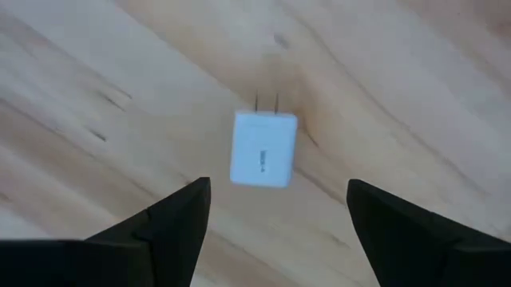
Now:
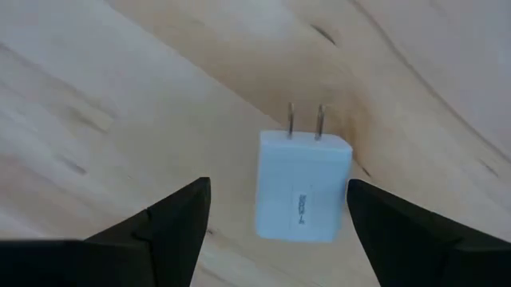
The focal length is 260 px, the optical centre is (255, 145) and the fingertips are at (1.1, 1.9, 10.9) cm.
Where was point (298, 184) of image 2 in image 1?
[261, 143]
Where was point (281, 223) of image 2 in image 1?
[248, 171]
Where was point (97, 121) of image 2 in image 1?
[117, 101]
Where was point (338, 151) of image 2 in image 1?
[287, 120]
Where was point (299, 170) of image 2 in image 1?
[261, 133]
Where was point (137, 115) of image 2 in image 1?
[148, 98]
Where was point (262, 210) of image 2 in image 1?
[236, 163]
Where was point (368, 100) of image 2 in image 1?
[313, 89]
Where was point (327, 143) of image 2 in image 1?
[281, 116]
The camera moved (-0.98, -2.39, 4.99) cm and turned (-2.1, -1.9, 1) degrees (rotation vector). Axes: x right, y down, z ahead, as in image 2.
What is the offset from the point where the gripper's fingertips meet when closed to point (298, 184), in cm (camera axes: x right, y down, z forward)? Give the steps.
Match in image 1: (261, 143)
Lens distortion: small
Without the rotation = (261, 143) rotated by (2.1, 1.9, -1) degrees = (270, 133)
Parallax in y = 133 - 184 = -51 px
Pixels from centre = 133 - 145 = -12 px
Depth = (focal length * move down - pixels from centre * move ahead) / parallax = (260 * (-2.39) - (-12) * 4.99) / (-51) = (-621.4 - (-59.88)) / (-51) = -561.52 / (-51) = 11.0 cm
Right of the camera = (x - centre x) * depth / focal length = (298 - 255) * 11.0 / 260 = 1.8 cm
Down from the camera = (y - centre y) * depth / focal length = (184 - 145) * 11.0 / 260 = 1.6 cm
From the fingertips = (right, down, depth) - fingertips = (1.8, 1.6, 11.0) - (1.1, 1.9, 10.9) = (0.7, -0.3, 0.1) cm
Between the fingers? yes
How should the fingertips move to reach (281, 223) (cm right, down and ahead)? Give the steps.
Match in image 1: (248, 171)
Lens distortion: small
Without the rotation = (248, 171) rotated by (2.1, 1.9, -1) degrees = (257, 161)
Parallax in y = 161 - 223 = -62 px
Pixels from centre = 161 - 145 = 16 px
Depth = (focal length * move down - pixels from centre * move ahead) / parallax = (260 * (-2.39) - 16 * 4.99) / (-62) = (-621.4 - 79.84) / (-62) = -701.24 / (-62) = 11.3 cm
Right of the camera = (x - centre x) * depth / focal length = (281 - 255) * 11.3 / 260 = 1.1 cm
Down from the camera = (y - centre y) * depth / focal length = (223 - 145) * 11.3 / 260 = 3.4 cm
From the fingertips = (right, down, depth) - fingertips = (1.1, 3.4, 11.3) - (1.1, 1.9, 10.9) = (0.0, 1.5, 0.4) cm
Between the fingers? maybe
